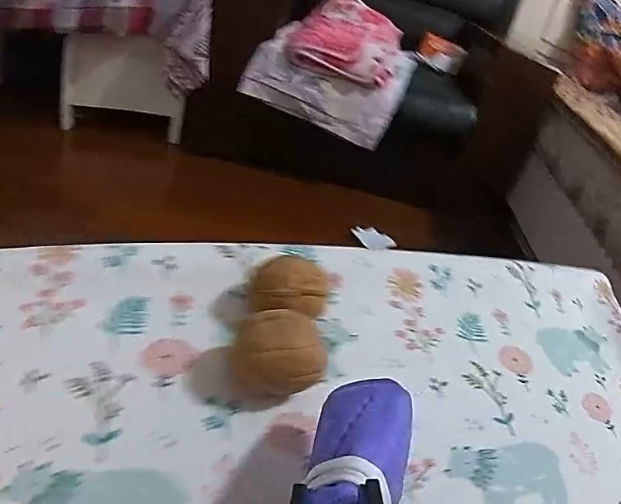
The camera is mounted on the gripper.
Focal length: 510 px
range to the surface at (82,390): 0.18 metres
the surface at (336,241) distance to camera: 1.23 metres
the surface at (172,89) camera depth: 1.31 metres
